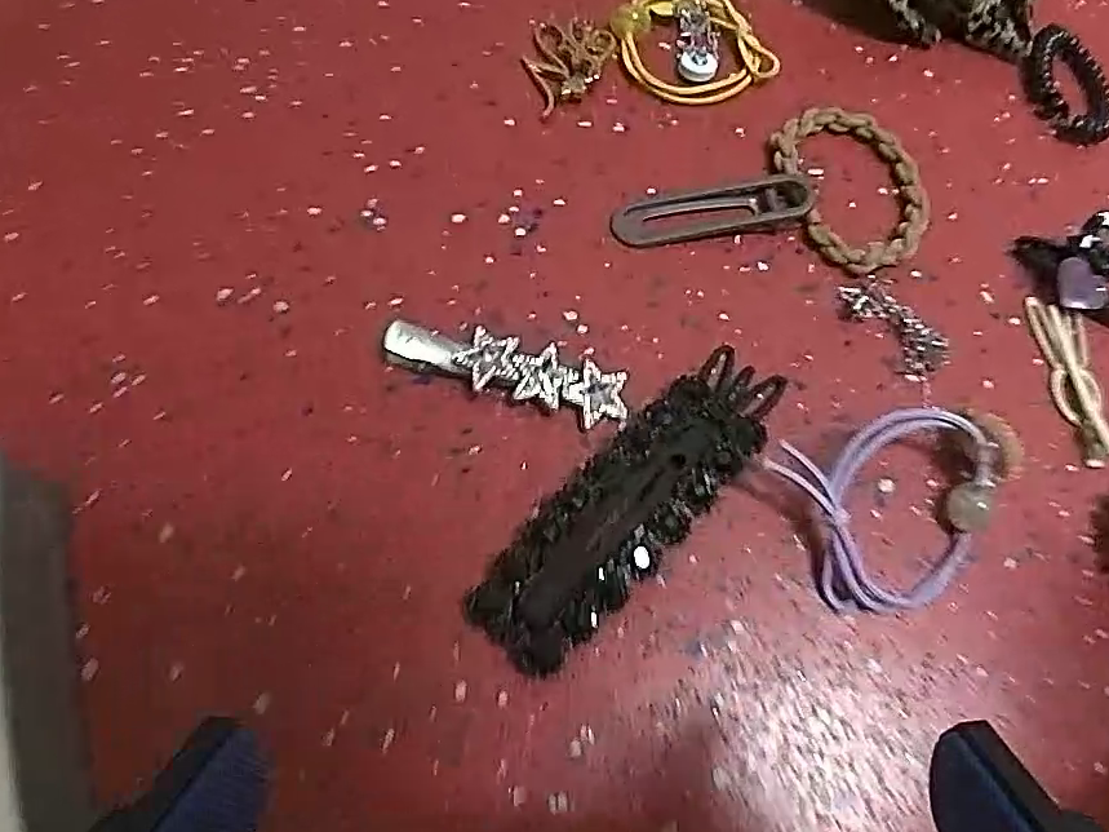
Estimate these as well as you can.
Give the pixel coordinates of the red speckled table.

(329, 156)

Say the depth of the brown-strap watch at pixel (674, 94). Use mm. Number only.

No brown-strap watch visible.

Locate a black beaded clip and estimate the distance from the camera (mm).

(626, 525), 185 millimetres

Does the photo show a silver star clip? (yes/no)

Yes.

